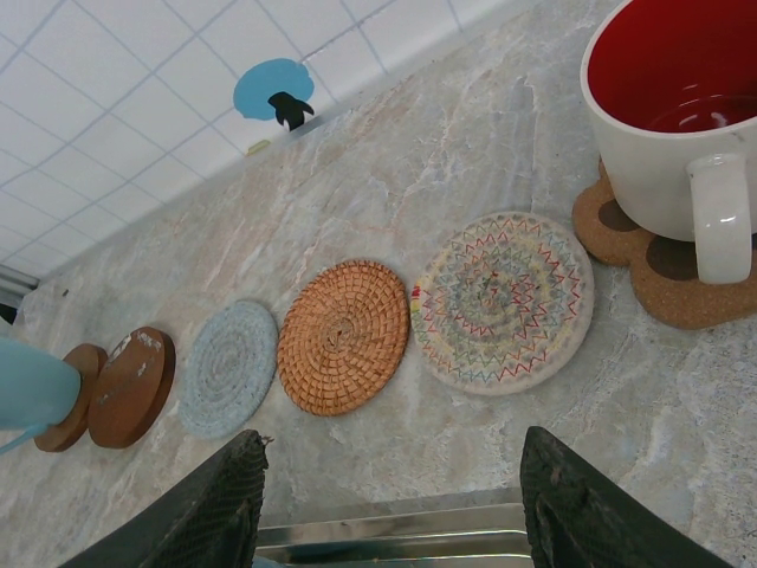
Swinging the camera right or left: which one points it more at the cup?
right
If someone wants the gripper to back off from the cup, which way, right or left, should they move it in the camera's view?
left
